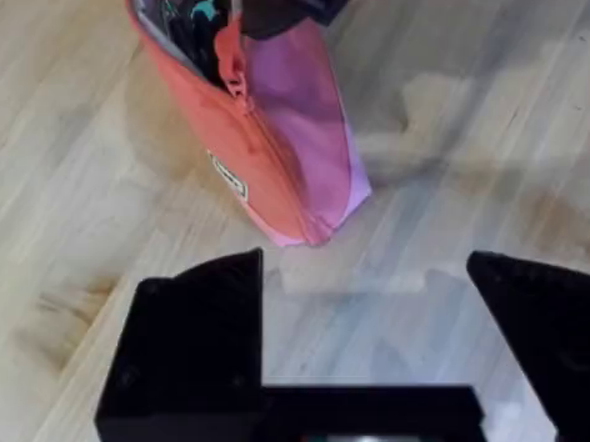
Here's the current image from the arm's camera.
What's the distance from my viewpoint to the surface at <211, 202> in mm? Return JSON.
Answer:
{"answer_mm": 324}
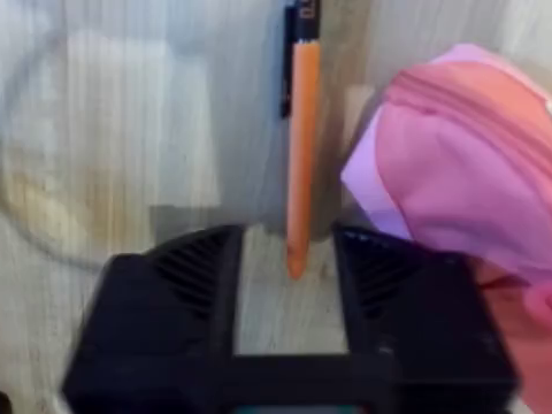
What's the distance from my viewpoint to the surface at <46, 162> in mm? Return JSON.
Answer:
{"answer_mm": 190}
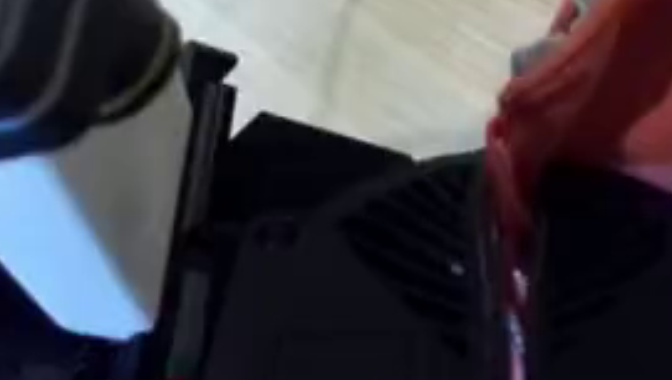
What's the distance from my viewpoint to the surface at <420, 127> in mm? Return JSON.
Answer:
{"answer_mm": 392}
